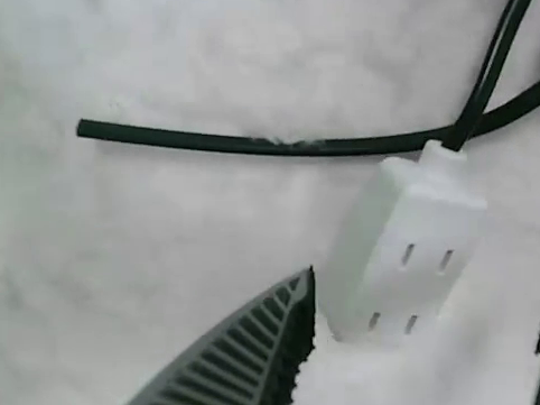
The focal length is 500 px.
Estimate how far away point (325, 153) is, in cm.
14.4
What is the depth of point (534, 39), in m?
0.134
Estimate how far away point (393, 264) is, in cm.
12.7
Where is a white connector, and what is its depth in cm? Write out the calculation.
Pixel: (406, 239)
Opposite edges: (357, 338), (451, 152)
Span in the image = sqrt((451 - 357)^2 + (338 - 152)^2) = 208 px
True span: about 5.5 cm
Depth = focal length * true span / span in the image = 500 * 5.5 / 208 = 13.2 cm
